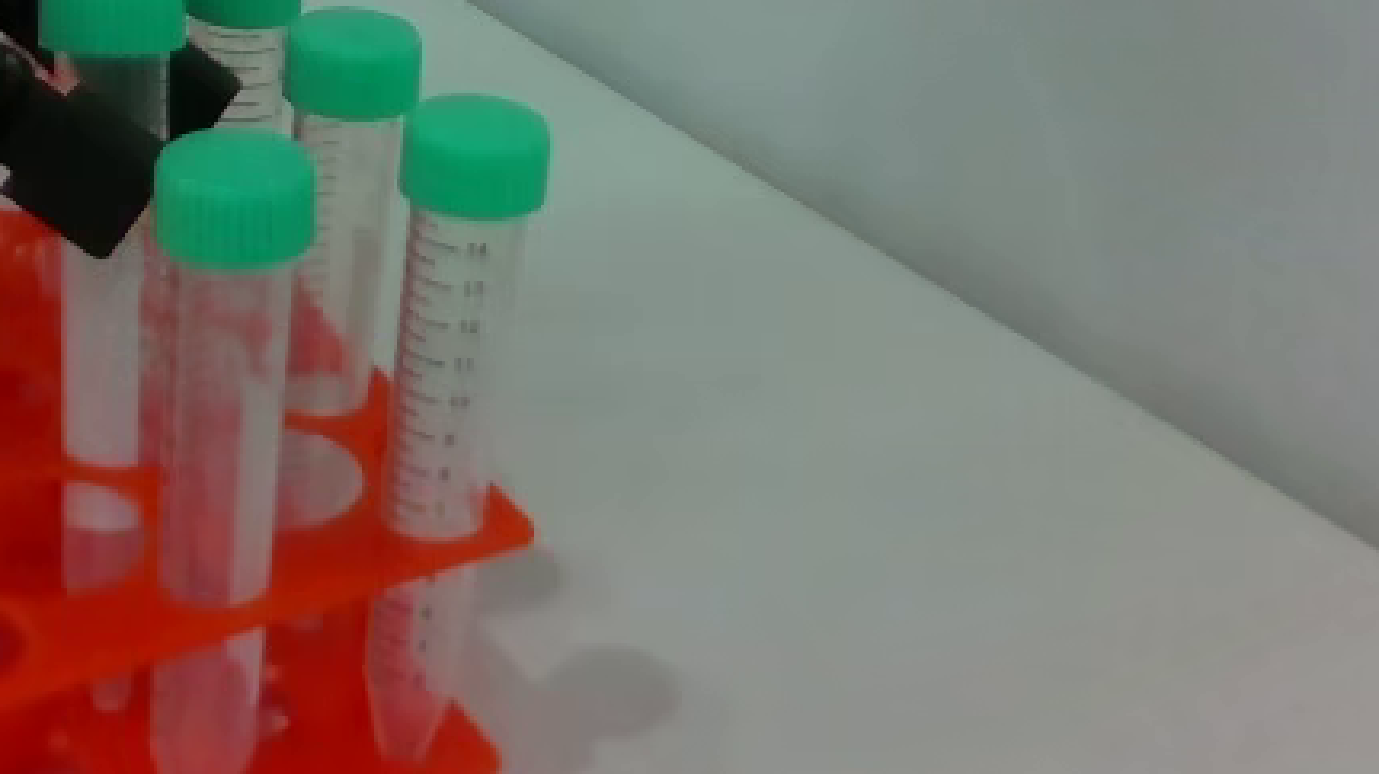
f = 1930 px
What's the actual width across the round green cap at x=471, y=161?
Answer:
I'd estimate 1.9cm.
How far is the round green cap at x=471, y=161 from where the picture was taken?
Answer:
Maybe 24.8cm.
